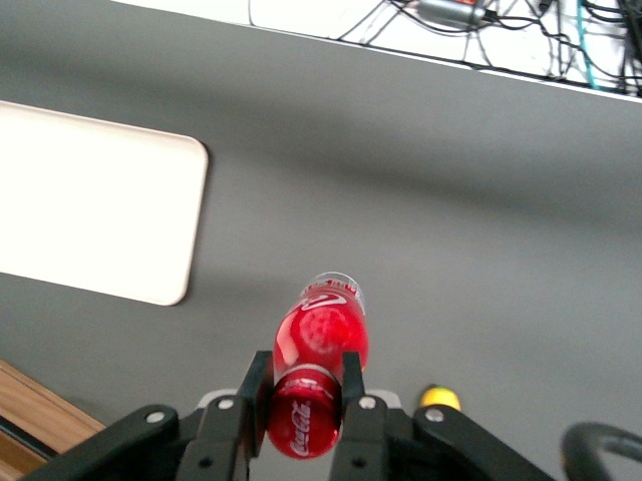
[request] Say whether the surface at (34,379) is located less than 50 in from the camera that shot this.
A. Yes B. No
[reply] A
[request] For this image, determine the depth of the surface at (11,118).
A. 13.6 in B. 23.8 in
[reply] B
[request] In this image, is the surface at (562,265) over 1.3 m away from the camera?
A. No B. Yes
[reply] A
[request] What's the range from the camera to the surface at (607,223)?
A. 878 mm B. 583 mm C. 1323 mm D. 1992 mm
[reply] B
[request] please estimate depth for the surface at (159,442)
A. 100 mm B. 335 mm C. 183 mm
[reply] A
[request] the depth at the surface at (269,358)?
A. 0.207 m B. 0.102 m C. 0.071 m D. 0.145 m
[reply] D
